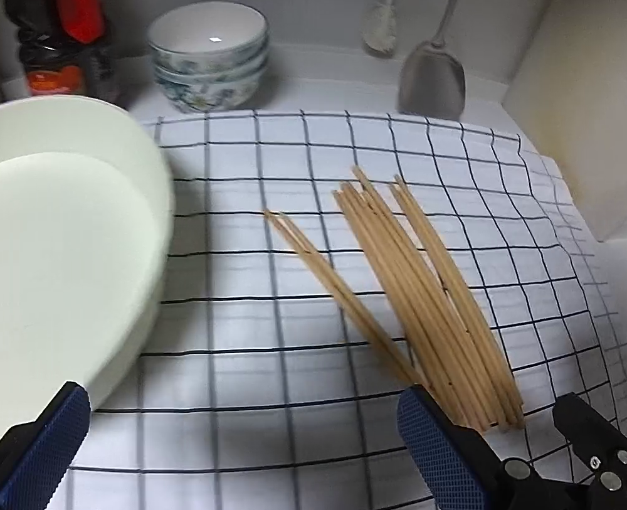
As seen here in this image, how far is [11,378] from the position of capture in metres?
0.174

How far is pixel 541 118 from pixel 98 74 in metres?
0.566

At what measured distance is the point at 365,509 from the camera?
7.98 inches

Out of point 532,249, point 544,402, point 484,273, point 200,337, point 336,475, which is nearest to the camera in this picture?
point 336,475

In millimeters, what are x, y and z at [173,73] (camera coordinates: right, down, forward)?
(-121, -169, 308)

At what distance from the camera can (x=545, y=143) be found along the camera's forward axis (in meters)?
0.474

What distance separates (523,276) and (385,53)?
1.040 ft

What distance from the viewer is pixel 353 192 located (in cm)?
34.5

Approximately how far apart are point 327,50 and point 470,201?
0.249 meters

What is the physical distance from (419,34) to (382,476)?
0.486 meters

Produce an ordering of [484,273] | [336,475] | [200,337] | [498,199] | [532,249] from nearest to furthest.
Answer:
[336,475], [200,337], [484,273], [532,249], [498,199]

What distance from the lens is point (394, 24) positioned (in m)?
0.407

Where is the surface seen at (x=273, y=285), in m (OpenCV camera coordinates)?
(-0.029, 0.022, 0.279)

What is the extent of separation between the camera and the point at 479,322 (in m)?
0.296

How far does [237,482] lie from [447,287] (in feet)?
0.720

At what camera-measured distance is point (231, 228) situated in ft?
0.981

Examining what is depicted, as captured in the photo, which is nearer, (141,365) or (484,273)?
(141,365)

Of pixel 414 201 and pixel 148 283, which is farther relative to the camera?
pixel 414 201

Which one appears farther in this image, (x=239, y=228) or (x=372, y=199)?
(x=372, y=199)

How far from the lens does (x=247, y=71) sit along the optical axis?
328 millimetres

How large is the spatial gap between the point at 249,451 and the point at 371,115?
1.095 feet

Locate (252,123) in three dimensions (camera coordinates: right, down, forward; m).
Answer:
(-0.055, -0.126, 0.352)

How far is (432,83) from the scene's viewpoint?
39.8cm
